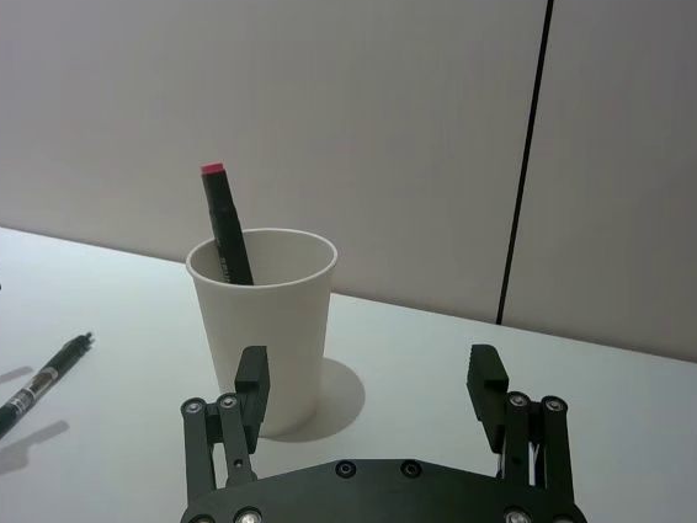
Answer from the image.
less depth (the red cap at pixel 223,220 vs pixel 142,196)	the red cap at pixel 223,220
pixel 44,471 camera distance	272 mm
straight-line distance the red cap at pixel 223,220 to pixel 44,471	177 mm
